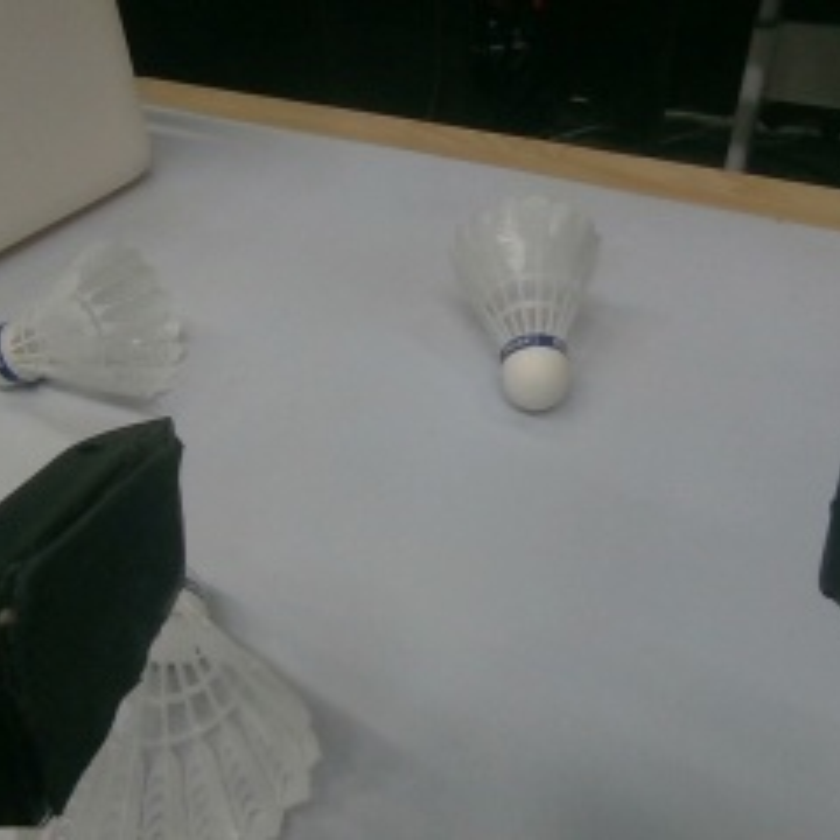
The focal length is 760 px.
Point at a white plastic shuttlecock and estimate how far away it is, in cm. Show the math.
Location: (526, 243)
Edges: (466, 290), (576, 313)
Size in the image = √((576 − 466)² + (313 − 290)²) = 112 px
Real size ≈ 4.5 cm
Distance from the camera = focal length × real size ÷ size in the image = 760 × 4.5 ÷ 112 = 30.5 cm
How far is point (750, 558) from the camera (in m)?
0.242
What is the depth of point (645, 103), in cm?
175.9
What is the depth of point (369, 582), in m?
0.242
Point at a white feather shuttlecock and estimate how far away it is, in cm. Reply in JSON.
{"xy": [201, 761], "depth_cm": 19.4}
